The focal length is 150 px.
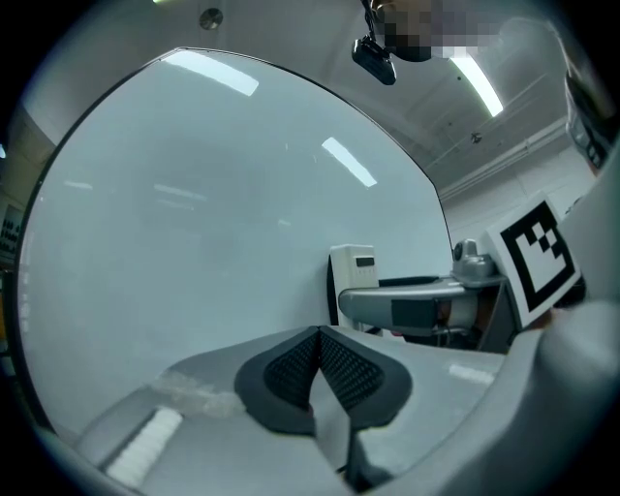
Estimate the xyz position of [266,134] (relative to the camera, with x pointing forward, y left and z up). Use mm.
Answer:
(196, 74, 189)

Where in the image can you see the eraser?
[354, 275]

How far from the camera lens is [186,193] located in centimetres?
12.8

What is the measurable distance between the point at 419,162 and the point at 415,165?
3.333 metres

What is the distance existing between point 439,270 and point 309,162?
585 mm

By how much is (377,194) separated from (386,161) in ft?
0.579

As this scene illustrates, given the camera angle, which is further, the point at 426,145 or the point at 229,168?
the point at 426,145

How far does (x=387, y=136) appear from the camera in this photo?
1.478 ft

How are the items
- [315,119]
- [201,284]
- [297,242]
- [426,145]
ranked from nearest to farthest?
[201,284] → [297,242] → [315,119] → [426,145]

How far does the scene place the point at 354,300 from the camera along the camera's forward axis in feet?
0.425

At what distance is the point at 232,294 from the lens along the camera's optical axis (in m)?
0.139

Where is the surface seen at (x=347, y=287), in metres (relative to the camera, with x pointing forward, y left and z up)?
(0.149, -0.037, -0.040)

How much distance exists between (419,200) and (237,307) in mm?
637

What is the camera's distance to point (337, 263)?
158 mm

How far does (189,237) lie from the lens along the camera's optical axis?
0.412ft

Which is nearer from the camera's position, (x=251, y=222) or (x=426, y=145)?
(x=251, y=222)

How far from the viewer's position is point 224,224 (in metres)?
0.147

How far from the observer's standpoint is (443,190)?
2229mm
